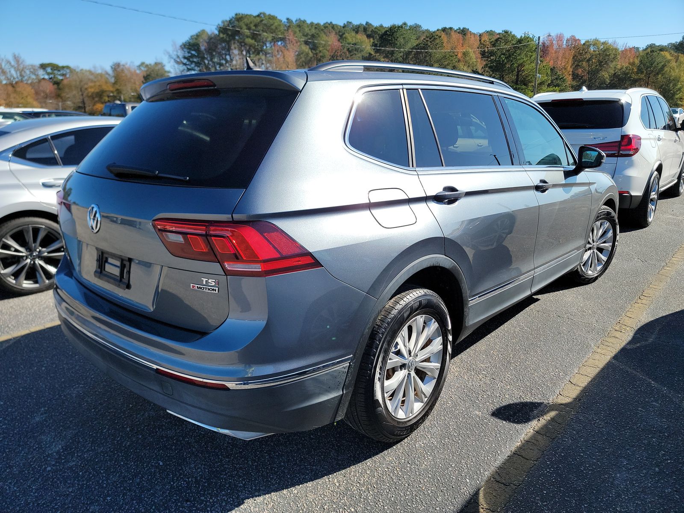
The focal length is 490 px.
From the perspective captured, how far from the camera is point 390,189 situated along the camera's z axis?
220 cm

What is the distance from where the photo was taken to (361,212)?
6.74ft

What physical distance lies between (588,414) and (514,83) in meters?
74.3

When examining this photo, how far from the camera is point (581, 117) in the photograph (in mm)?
6383

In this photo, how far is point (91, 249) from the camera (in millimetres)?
2307

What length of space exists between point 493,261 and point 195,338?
1821mm

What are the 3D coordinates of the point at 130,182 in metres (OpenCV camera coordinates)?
(-0.91, -0.32, 2.08)

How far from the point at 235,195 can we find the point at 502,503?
1717mm

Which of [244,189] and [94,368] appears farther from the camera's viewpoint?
[94,368]

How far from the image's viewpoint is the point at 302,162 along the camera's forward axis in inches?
75.3

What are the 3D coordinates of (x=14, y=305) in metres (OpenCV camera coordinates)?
(-2.97, 0.44, 4.41)

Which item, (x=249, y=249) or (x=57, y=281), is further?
(x=57, y=281)

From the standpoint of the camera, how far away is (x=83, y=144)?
5086 mm

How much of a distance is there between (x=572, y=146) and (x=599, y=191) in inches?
86.9

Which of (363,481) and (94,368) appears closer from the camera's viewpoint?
(363,481)

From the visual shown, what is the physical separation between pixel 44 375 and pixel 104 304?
1343 millimetres

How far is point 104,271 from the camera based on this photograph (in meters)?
2.24

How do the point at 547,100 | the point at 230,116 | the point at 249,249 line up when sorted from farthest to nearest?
1. the point at 547,100
2. the point at 230,116
3. the point at 249,249

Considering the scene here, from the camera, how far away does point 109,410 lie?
9.04 ft

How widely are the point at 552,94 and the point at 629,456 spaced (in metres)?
6.07

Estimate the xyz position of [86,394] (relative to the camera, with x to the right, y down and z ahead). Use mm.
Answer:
(-1532, 827, 2914)

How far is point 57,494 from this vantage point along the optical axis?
85.0 inches

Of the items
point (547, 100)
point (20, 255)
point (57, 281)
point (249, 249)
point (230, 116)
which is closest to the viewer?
point (249, 249)
